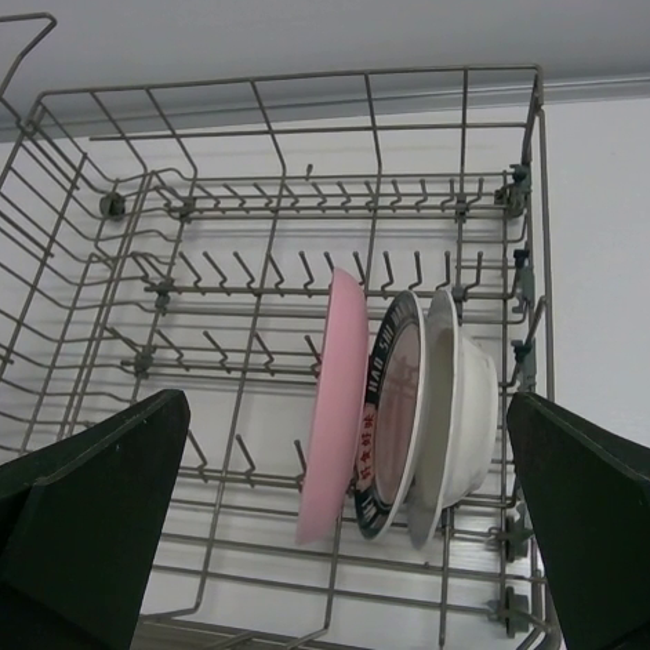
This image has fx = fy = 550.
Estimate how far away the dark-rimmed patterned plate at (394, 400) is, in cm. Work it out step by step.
Actual size ≈ 16.7 cm
Opposite edges: (372, 539), (409, 292)
Size in pixels = √((409 - 372)² + (539 - 292)²) = 250 px
Depth = focal length × actual size / size in pixels = 550 × 16.7 / 250 = 36.7 cm
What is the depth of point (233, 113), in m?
0.708
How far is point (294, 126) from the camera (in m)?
0.676
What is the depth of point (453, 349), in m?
0.319
